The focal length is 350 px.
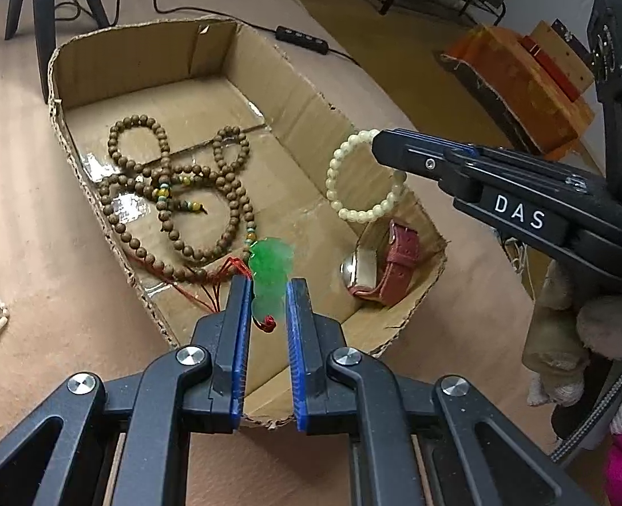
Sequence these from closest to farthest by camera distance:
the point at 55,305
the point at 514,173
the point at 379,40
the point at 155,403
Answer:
the point at 155,403 < the point at 514,173 < the point at 55,305 < the point at 379,40

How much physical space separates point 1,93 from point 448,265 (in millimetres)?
432

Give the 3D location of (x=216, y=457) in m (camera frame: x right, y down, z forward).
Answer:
(-0.048, 0.117, 0.168)

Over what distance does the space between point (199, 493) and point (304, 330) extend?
0.139 meters

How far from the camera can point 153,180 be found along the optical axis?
0.208 meters

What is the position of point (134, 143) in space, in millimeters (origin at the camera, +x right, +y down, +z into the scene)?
(-124, -75, 216)

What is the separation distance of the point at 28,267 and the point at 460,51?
169.5 cm

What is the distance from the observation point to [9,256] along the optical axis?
15.6cm

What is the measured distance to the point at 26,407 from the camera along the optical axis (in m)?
0.130

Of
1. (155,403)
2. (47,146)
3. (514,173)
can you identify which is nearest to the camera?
(155,403)

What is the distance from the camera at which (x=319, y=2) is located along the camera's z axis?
1241 millimetres

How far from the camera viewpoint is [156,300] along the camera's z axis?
7.26 inches

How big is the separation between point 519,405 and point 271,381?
26.0cm

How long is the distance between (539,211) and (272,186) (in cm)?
19.4

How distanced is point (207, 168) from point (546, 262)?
1.256 metres

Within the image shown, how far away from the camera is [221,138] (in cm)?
24.9

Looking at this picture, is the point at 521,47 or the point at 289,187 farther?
the point at 521,47

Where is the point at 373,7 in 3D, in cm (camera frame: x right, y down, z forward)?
(35.9, -121.3, 144.7)

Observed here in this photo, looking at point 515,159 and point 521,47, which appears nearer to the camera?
point 515,159

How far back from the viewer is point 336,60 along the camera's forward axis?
39.8cm

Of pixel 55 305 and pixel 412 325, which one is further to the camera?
pixel 412 325

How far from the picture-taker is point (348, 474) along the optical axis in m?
0.194

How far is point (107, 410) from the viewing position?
64 mm
